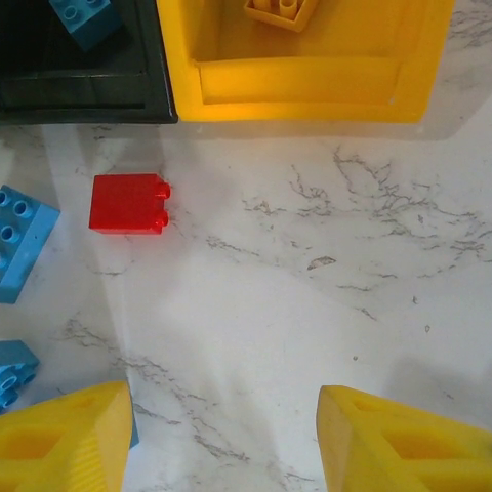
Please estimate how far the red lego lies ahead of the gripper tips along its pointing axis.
143 mm.
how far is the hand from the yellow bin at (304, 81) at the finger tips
155 mm.
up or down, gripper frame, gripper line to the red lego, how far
2 mm up.
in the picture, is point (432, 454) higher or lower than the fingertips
Lower.
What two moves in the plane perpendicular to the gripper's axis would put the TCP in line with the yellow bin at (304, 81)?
37 mm right, then 65 mm up.
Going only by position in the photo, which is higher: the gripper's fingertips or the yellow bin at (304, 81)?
The yellow bin at (304, 81).
